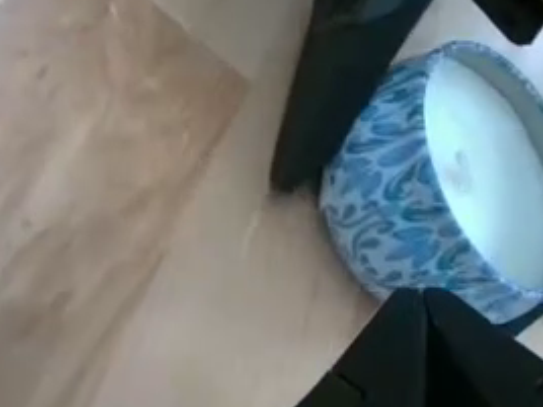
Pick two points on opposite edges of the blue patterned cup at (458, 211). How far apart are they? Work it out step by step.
True size ≈ 6.6 cm
Endpoints: (389, 72), (512, 318)
Size in the image = √((512 − 389)² + (318 − 72)²) = 275 px
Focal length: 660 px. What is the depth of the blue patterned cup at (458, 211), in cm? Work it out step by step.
Distance from the camera = focal length × true size ÷ size in the image = 660 × 6.6 ÷ 275 = 15.8 cm
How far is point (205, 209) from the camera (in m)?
0.14
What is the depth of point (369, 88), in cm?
15.5
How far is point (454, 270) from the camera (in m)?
0.15
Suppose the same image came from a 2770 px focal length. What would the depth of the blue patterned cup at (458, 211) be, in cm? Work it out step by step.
Distance from the camera = focal length × true size ÷ size in the image = 2770 × 6.6 ÷ 275 = 66.5 cm
